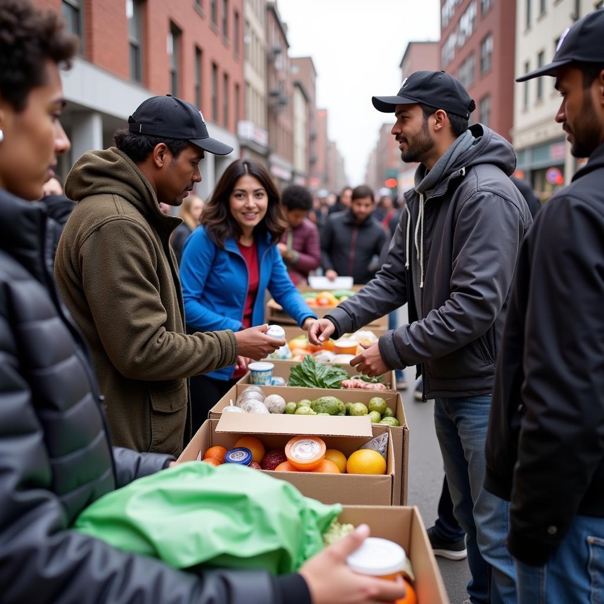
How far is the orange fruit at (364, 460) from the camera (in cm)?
251.8
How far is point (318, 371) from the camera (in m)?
3.54
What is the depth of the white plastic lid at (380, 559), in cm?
131.4
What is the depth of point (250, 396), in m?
3.13
